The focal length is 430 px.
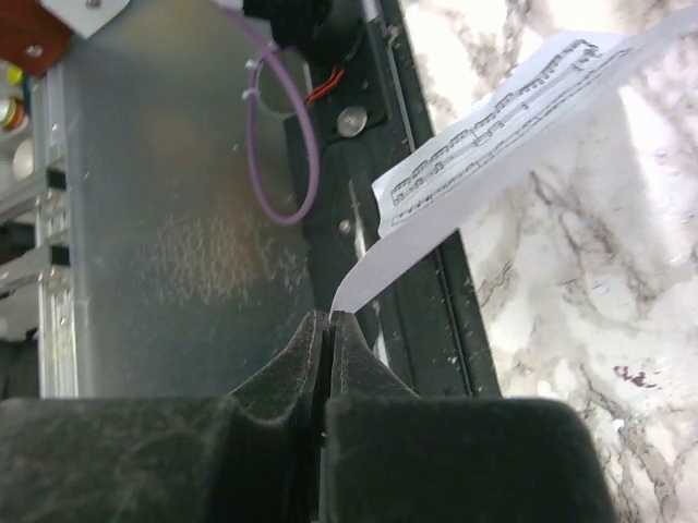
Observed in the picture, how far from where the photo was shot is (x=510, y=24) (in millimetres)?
356

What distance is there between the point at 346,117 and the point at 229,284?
214 mm

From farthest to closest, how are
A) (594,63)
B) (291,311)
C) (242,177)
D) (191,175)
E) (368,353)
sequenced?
(191,175) → (242,177) → (291,311) → (594,63) → (368,353)

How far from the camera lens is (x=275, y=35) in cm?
35.8

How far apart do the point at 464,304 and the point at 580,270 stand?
0.297 ft

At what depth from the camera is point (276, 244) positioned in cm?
43.9

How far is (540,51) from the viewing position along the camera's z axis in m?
0.339

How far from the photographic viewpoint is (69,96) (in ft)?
2.115

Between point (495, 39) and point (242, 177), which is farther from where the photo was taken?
point (242, 177)

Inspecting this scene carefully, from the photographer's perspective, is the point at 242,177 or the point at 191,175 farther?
the point at 191,175

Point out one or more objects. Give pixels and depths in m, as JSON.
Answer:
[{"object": "page", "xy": [491, 119], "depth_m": 0.345}]

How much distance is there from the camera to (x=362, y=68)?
411mm

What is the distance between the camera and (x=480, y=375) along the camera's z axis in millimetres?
340

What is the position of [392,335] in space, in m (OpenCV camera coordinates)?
(0.035, 0.062, 0.375)

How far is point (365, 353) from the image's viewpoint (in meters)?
0.102

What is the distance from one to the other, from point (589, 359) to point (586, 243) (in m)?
0.084

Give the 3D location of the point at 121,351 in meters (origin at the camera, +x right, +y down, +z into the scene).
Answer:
(-0.289, 0.109, 0.531)

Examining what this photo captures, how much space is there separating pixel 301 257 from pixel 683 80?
0.334 m
